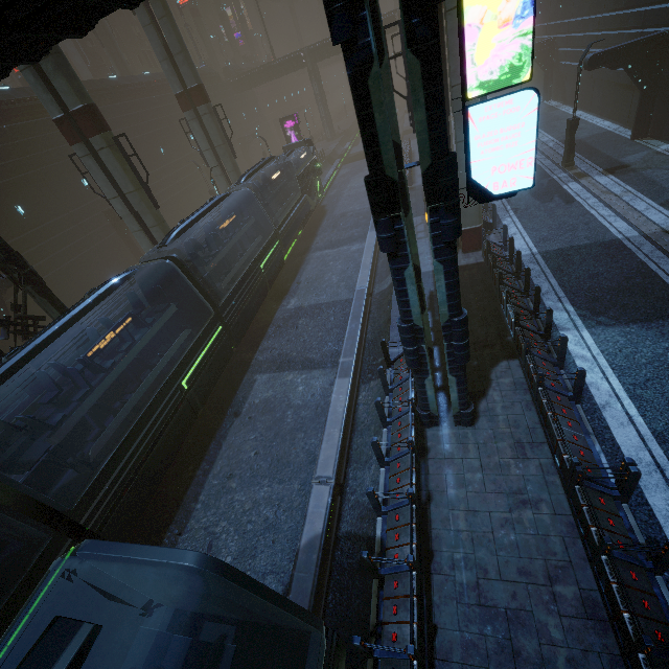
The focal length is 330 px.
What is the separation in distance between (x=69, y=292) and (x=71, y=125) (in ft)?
48.8

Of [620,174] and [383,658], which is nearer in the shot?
[383,658]

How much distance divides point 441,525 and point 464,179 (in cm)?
1264

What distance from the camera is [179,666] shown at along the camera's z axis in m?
4.11

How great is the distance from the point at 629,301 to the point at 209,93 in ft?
180

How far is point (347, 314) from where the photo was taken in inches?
655

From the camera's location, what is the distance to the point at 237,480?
36.2 feet

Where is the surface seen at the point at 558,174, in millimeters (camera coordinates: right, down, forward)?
(12987, -9294, 19375)

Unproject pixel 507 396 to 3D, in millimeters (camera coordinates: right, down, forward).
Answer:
(4784, 1720, 9250)

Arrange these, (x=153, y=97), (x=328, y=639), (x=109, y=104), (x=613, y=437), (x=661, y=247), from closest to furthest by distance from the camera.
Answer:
(x=328, y=639) < (x=613, y=437) < (x=661, y=247) < (x=109, y=104) < (x=153, y=97)

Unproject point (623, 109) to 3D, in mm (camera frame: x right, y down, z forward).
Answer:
(19036, -14837, 22031)

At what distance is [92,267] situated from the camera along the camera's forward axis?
2762cm

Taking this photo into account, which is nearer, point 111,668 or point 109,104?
point 111,668

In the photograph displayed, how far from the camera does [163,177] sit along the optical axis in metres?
36.3

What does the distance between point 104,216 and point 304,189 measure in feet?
58.7

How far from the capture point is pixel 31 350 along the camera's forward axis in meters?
8.48

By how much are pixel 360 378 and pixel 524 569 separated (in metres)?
7.58

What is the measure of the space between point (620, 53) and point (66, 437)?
1198 inches

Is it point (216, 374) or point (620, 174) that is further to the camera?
point (620, 174)

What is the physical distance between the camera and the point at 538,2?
111ft

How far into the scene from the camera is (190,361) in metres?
12.2

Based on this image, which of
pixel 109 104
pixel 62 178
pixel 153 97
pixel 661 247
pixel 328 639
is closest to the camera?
pixel 328 639

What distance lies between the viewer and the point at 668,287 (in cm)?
1054
